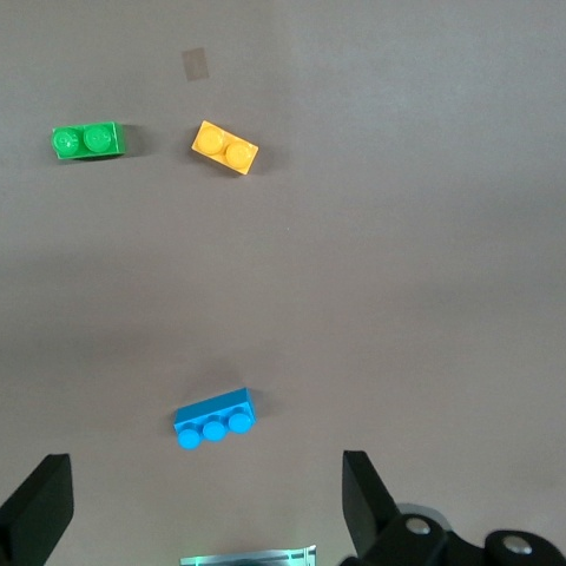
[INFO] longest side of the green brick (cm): 7
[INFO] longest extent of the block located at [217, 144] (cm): 6
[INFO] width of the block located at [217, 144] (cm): 3
